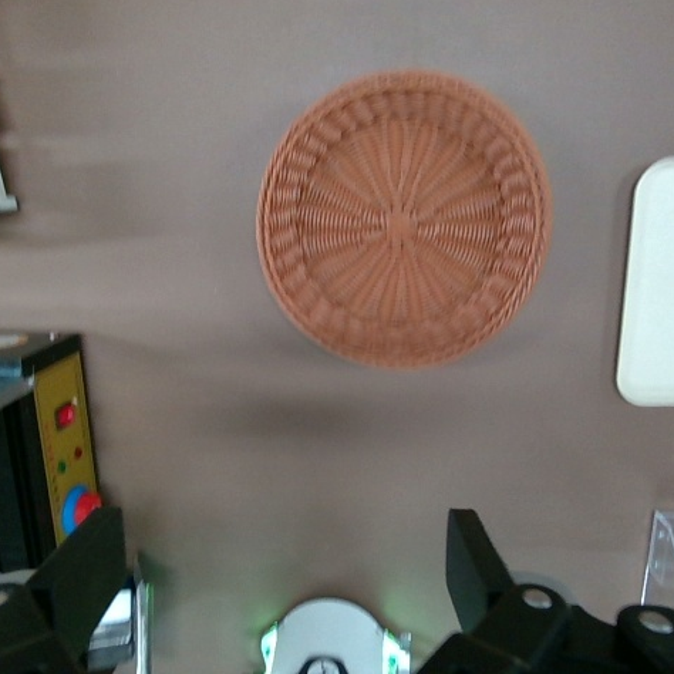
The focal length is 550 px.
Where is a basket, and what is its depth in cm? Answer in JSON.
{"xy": [404, 205], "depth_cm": 58.8}
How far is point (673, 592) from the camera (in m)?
0.69
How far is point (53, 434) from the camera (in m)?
0.61
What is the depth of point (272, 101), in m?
0.58
